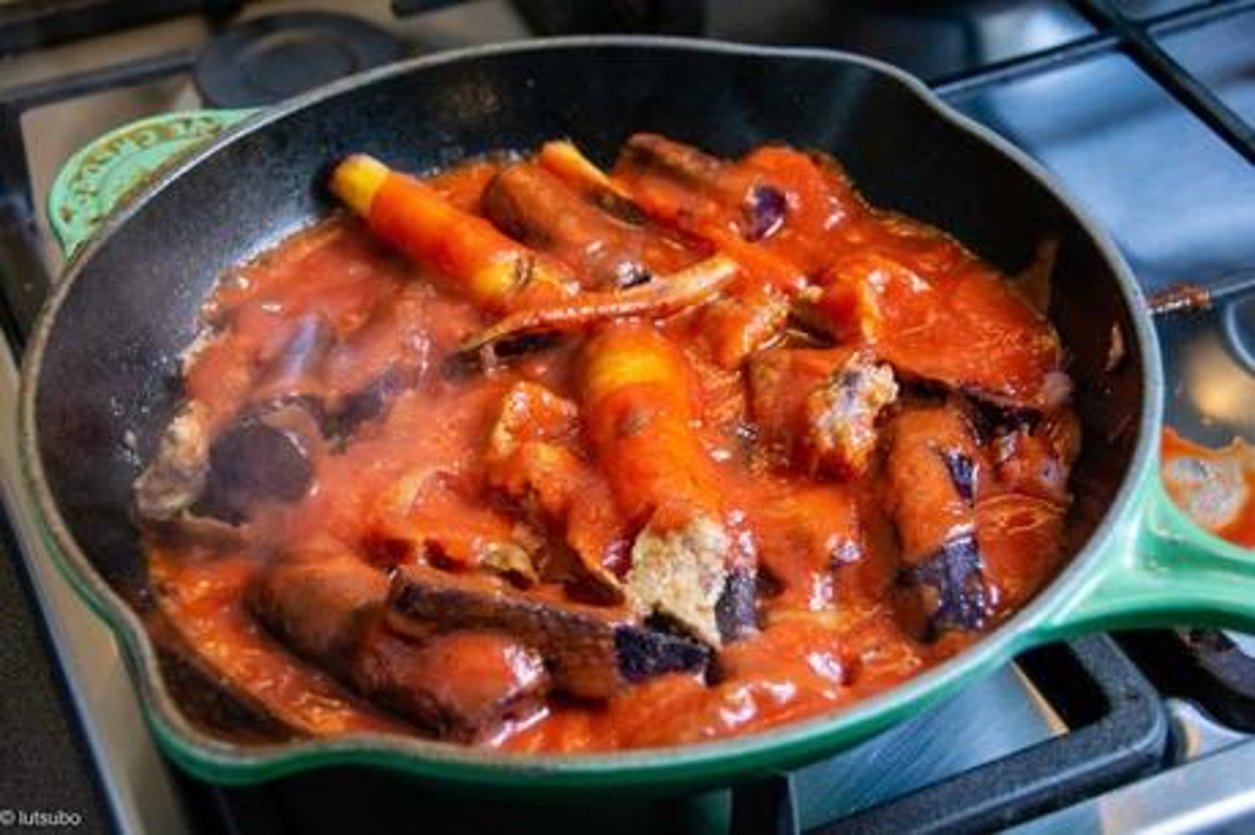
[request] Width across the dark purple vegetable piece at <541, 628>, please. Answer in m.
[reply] 0.022 m.
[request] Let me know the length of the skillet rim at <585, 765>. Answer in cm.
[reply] 24.6 cm.
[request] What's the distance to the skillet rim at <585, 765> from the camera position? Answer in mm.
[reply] 538 mm.
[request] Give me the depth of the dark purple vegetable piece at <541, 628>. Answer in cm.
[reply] 58.9 cm.
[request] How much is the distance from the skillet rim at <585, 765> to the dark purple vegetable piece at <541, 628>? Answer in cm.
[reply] 5.8 cm.
